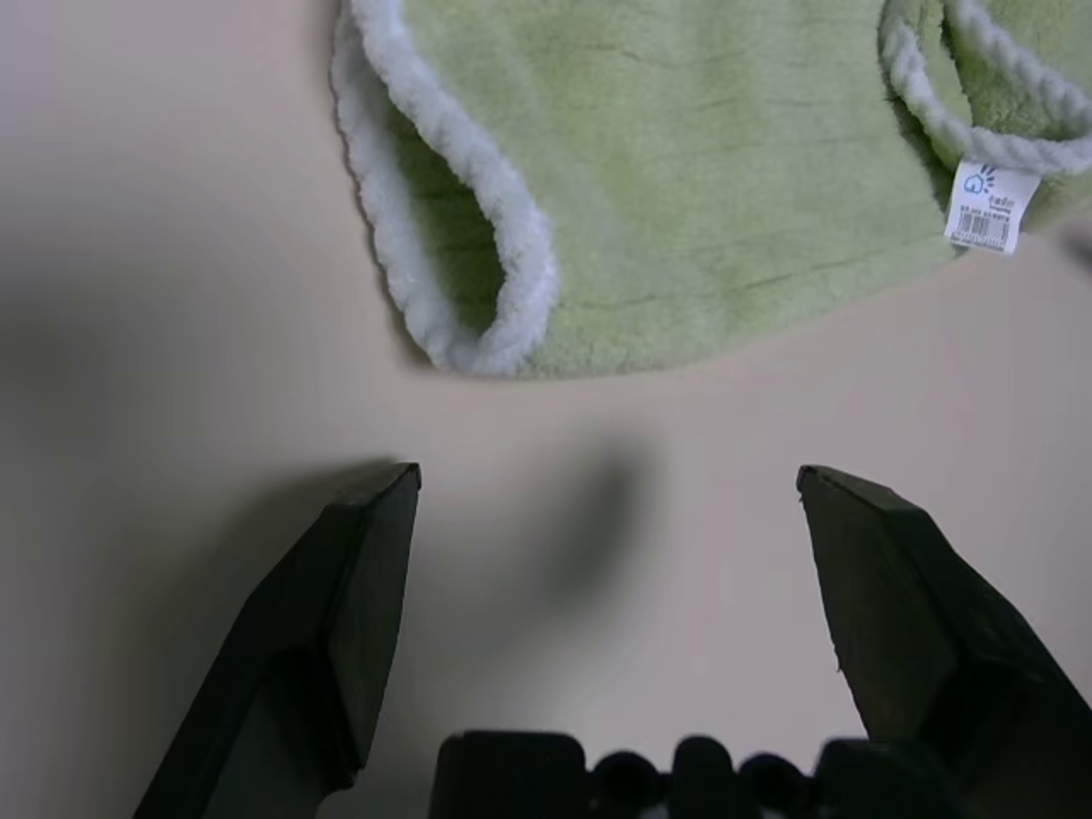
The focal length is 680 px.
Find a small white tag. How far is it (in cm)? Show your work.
Pixel: (990, 205)
Opposite edges: (980, 248), (1000, 170)
Size in the image = √((1000 - 980)² + (248 - 170)²) = 81 px
True size ≈ 2.1 cm
Depth = focal length · true size / size in the image = 680 · 2.1 / 81 = 17.6 cm
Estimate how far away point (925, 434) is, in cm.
23.4
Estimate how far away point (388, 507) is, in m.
0.099
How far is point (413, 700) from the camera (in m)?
0.130
